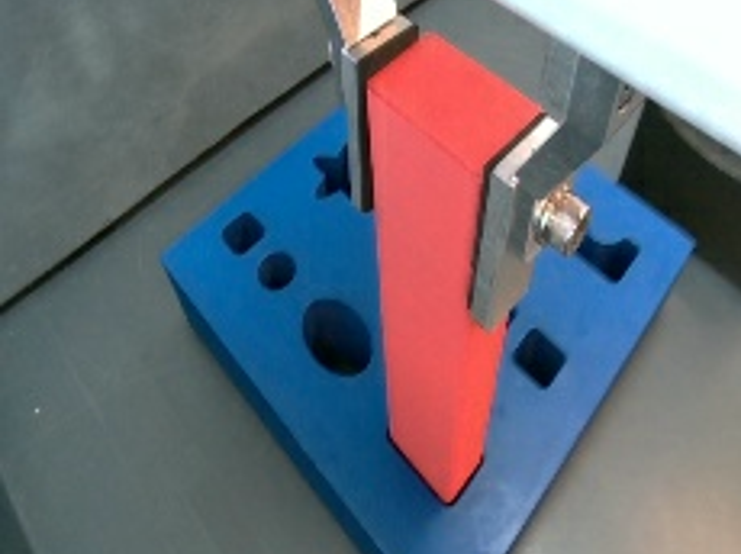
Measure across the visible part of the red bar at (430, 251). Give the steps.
Physical size ~ 13.9 cm
Edge pixels: (399, 447), (461, 56)
Size in pixels = sqrt((461 - 399)**2 + (447 - 56)**2) = 396 px
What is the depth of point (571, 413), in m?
0.25
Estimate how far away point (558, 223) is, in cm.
11.6
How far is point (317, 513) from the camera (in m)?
0.28
